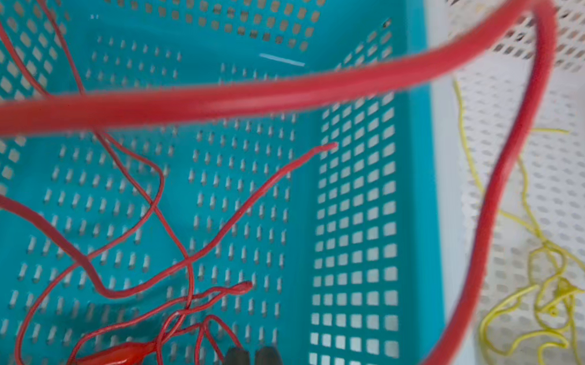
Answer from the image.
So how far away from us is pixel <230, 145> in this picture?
That's 284 millimetres.

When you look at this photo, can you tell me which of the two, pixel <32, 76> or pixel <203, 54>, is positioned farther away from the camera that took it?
That would be pixel <203, 54>.

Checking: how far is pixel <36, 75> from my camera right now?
Roughly 236 millimetres from the viewpoint.

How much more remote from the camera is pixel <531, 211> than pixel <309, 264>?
Depth difference is 75 millimetres.

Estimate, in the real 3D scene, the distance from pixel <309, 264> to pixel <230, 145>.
That's roughly 98 millimetres.

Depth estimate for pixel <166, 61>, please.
The camera is 289 millimetres from pixel <166, 61>.

